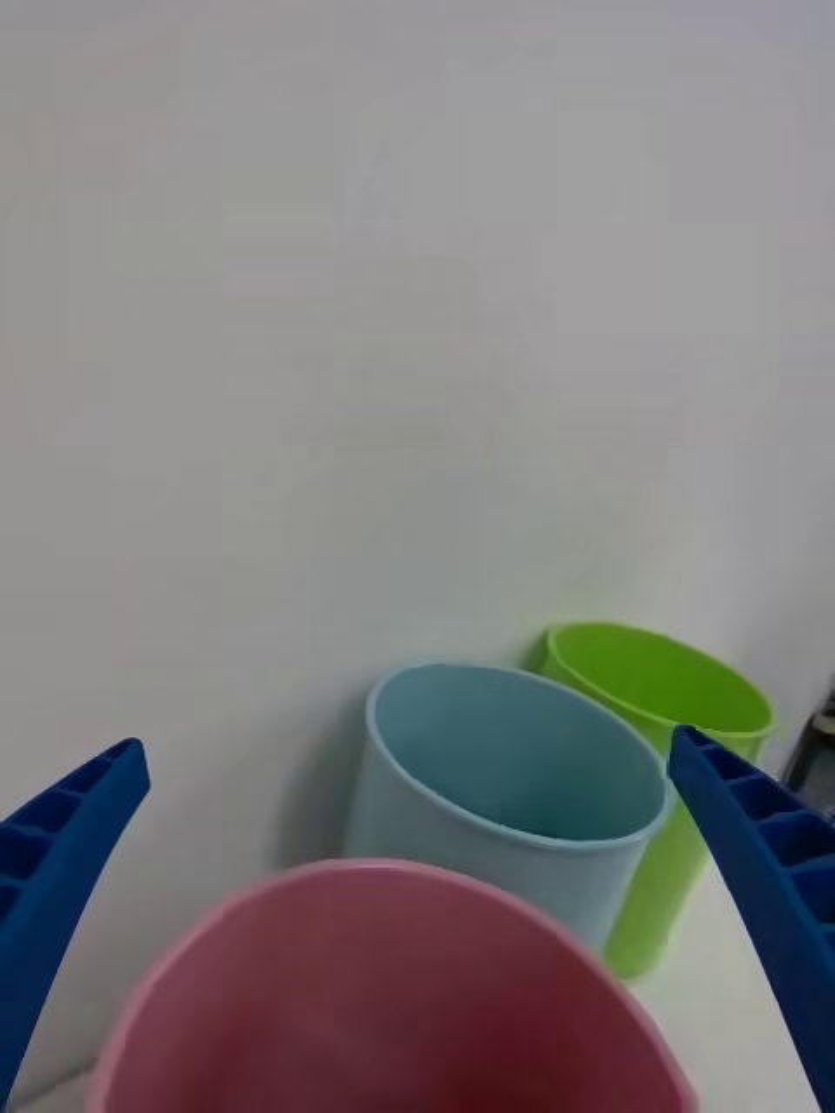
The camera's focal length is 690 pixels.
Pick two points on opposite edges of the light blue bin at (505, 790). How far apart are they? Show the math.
True size ≈ 14.5 cm
Edges: (365, 735), (646, 848)
Size in the image = sqrt((646 - 365)^2 + (848 - 735)^2) = 303 px
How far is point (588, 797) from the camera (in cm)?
41.9
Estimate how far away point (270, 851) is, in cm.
40.4
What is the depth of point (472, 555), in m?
0.43
